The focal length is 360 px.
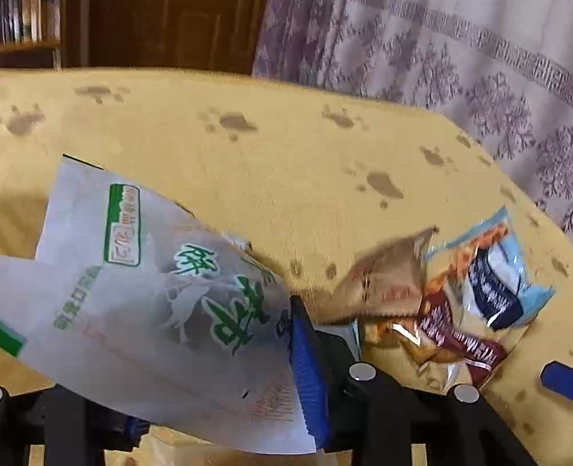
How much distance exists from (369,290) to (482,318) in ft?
0.289

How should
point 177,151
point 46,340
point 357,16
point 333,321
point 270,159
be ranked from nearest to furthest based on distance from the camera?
point 46,340 < point 333,321 < point 177,151 < point 270,159 < point 357,16

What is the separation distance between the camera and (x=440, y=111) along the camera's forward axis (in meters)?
0.677

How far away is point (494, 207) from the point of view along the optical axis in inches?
15.19

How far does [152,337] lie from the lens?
71 millimetres

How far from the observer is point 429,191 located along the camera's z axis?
0.364 meters

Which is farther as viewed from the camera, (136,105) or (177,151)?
(136,105)

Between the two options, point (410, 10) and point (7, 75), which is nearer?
point (7, 75)

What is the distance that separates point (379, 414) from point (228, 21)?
1700 millimetres

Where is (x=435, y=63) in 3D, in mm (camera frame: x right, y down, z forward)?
(351, -370, 685)

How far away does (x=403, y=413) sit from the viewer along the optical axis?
0.068 metres

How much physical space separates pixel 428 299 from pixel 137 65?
1671 millimetres

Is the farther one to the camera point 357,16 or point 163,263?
point 357,16

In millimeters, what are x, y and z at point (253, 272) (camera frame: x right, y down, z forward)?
(-9, 11, 101)

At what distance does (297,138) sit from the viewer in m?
0.371

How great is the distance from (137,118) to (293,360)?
0.310 m

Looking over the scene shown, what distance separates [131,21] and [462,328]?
1.666 metres

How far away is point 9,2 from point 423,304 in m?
1.662

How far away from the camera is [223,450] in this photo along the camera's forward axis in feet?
0.409

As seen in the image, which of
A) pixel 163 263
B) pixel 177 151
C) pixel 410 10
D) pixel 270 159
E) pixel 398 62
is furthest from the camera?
pixel 398 62

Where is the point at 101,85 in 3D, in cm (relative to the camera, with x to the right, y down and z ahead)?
(-22.0, -18.1, 36.3)

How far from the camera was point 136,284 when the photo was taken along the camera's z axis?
0.073 m

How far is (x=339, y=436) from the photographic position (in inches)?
2.70
